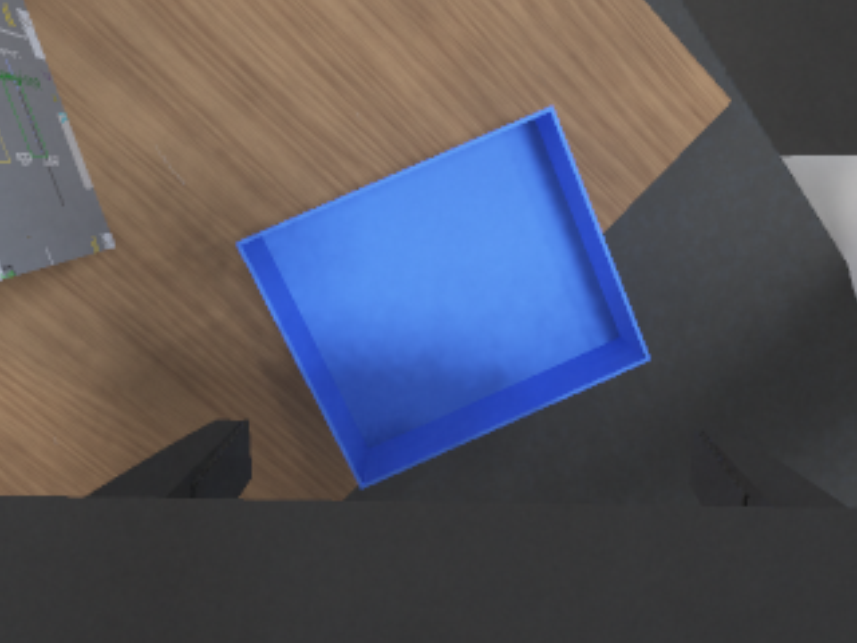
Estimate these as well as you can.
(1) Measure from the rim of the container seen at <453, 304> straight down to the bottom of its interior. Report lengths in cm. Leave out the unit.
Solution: 3
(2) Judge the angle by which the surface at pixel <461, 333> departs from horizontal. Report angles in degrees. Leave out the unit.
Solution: 0
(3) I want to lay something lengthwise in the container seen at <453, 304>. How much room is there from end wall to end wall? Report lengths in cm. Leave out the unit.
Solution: 12
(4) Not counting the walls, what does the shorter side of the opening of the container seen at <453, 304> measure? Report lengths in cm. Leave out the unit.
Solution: 10
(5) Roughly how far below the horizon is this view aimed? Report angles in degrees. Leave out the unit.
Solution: 77
